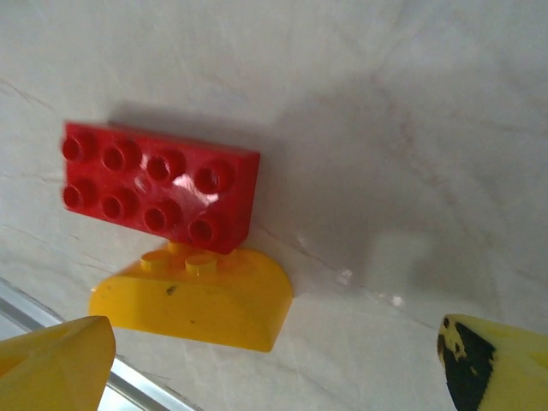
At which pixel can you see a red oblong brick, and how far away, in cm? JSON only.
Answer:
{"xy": [159, 186], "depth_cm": 10.6}

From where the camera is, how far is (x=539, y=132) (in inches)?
3.62

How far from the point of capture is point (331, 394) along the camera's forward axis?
0.425ft

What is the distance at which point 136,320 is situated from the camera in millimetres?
107

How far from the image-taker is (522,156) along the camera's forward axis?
3.72 inches

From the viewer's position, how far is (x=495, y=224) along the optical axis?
0.329 feet

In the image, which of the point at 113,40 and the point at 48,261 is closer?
the point at 113,40

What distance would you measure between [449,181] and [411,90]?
0.03 metres

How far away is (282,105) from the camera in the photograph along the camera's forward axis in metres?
0.11

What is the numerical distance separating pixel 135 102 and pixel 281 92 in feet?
0.18

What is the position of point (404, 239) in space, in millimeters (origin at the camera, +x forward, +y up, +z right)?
(108, -11, 44)

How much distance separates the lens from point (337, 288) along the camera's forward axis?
119mm

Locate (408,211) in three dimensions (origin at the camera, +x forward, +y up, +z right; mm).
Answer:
(106, -2, 44)

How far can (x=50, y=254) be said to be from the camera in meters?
0.15

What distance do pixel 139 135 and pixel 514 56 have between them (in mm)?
110

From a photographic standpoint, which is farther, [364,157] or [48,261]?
[48,261]

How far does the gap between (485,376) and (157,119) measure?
0.12 meters

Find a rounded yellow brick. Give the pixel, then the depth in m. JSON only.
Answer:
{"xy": [192, 300], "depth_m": 0.100}

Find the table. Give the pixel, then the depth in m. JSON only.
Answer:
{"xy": [386, 128], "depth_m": 0.102}
